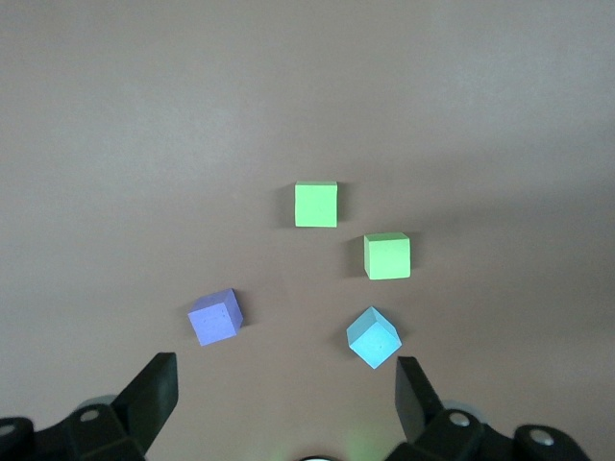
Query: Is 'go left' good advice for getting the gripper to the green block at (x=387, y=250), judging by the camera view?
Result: No.
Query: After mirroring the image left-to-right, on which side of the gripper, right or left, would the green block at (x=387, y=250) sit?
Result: Left.
